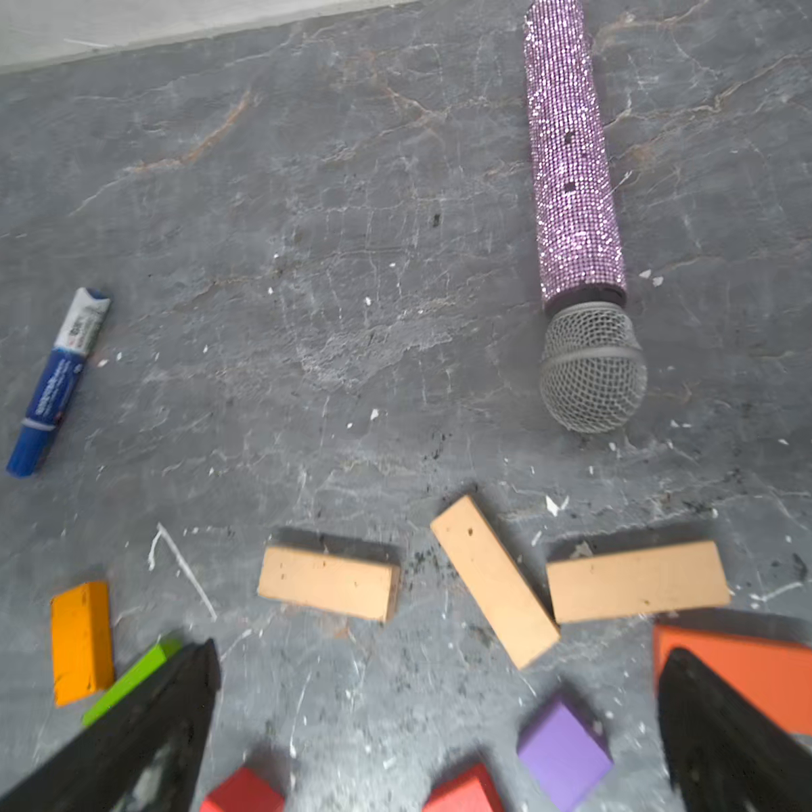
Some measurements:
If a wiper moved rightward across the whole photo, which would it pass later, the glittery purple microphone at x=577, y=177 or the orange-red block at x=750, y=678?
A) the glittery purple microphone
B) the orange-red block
B) the orange-red block
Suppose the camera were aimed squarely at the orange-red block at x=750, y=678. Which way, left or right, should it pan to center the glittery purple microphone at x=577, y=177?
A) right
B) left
B) left
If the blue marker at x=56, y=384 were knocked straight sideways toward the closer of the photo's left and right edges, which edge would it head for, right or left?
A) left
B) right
A) left
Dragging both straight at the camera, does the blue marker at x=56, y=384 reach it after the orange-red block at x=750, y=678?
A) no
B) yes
B) yes
